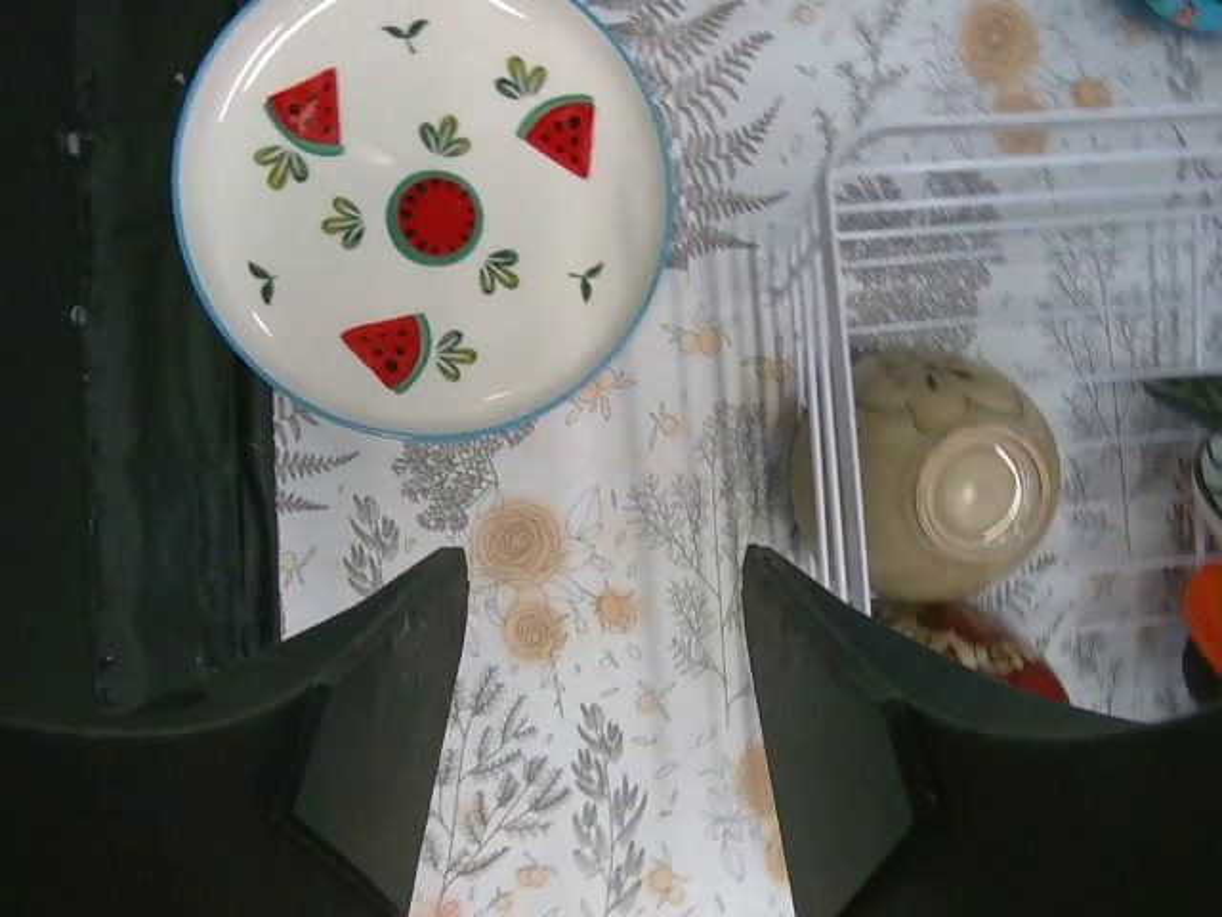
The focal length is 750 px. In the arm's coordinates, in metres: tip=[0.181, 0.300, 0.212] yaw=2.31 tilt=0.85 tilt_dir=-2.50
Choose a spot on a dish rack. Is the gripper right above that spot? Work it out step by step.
Dish rack: at (1045, 243)
Spot straight below the gripper: (565, 496)
Offset right in the picture ≈ 0.232 m
Offset up in the picture ≈ 0.120 m
Picture right, in the arm's axes = (cos(yaw), sin(yaw)) = (cos(2.31), sin(2.31)) = (-0.674, 0.739)
Picture up, in the arm's axes = (-sin(yaw), cos(yaw)) = (-0.739, -0.674)
Move = offset right × picture right + offset up × picture up = 0.232 × (-0.674, 0.739) + 0.120 × (-0.739, -0.674) = (-0.245, 0.091) m
Target = tip + move = (0.181, 0.300) + (-0.245, 0.091) = (-0.064, 0.391) m
Distance to move = √((-0.245)² + 0.091²) = 0.261 m
Lined up (within 0.02 m)? 0.261 ≥ 0.02, so no
